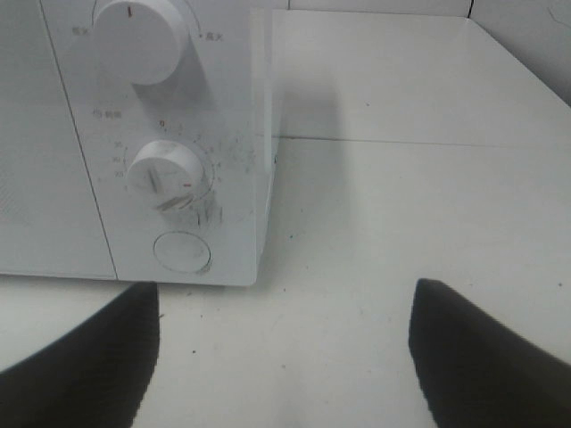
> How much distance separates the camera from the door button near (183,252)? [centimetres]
28.1 cm.
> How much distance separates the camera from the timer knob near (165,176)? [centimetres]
23.1 cm.
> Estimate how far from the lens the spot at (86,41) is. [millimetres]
209 mm.
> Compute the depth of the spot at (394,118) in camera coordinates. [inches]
22.4 in.
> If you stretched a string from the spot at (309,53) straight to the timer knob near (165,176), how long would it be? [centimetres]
59.7 cm.
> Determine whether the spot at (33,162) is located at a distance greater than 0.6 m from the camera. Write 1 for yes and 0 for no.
0
